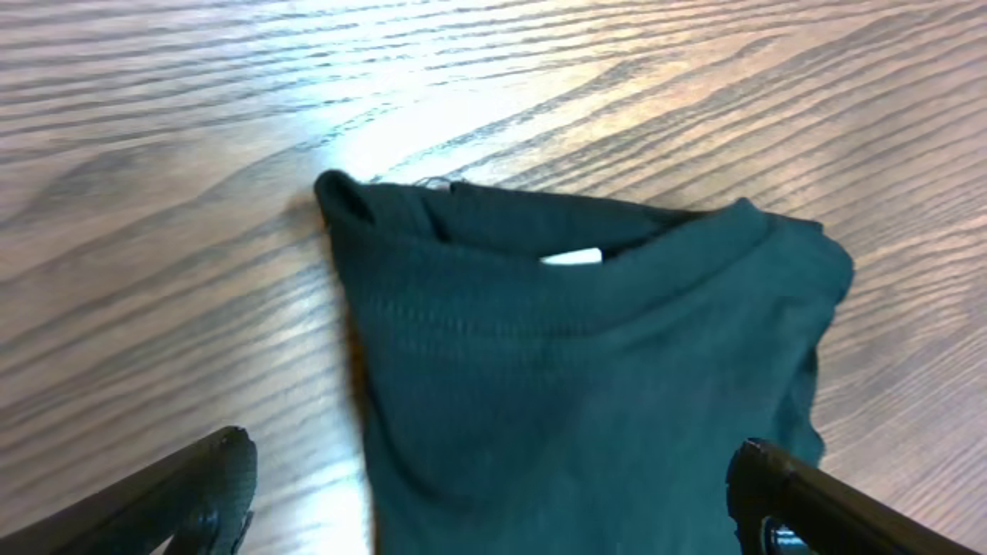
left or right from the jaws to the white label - Right.
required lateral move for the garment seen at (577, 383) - Right.
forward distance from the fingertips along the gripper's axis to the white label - 114 mm.
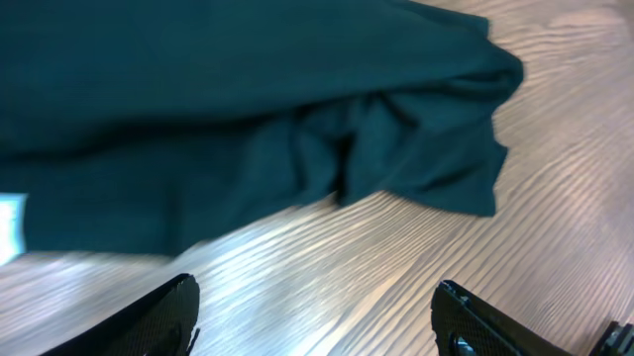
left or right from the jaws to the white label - Left.
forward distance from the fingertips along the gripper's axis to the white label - 60 mm.
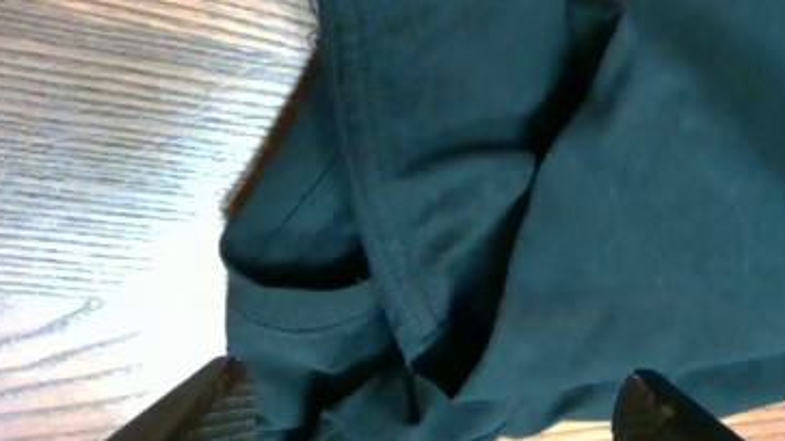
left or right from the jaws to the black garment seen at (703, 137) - Right.
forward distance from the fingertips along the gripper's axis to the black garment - 140 mm.
